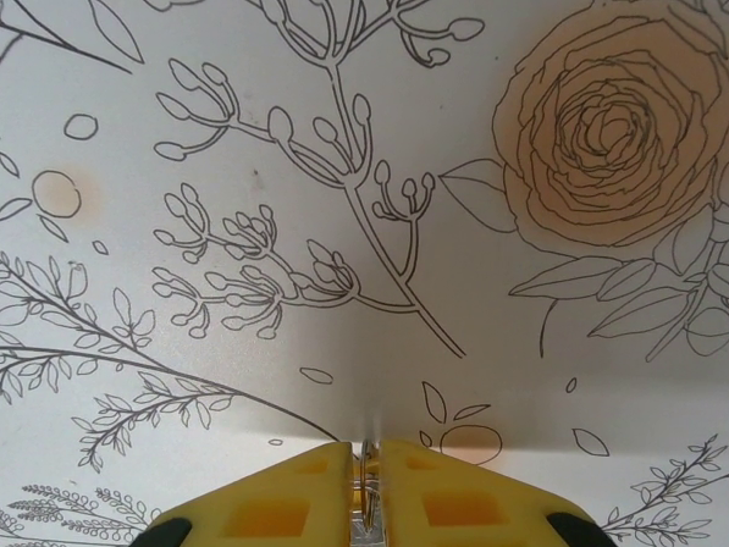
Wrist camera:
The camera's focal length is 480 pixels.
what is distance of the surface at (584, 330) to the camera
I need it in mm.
89 mm

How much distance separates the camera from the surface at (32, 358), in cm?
9.9 cm

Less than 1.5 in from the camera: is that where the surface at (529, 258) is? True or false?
False

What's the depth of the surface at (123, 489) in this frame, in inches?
4.3 in

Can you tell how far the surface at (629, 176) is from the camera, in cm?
7.9 cm

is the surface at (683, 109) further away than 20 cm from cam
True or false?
False

